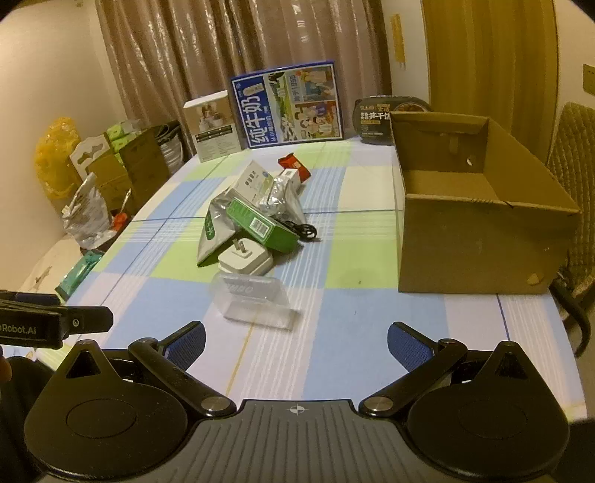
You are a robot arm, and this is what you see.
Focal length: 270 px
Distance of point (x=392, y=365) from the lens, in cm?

Roughly 25.3 centimetres.

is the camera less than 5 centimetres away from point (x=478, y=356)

No.

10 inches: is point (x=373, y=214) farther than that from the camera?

Yes.

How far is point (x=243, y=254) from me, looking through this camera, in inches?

Roughly 15.1 inches.

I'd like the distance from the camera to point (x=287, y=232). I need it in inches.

Roughly 15.0 inches.

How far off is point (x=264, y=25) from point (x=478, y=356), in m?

Roughly 1.687 metres.

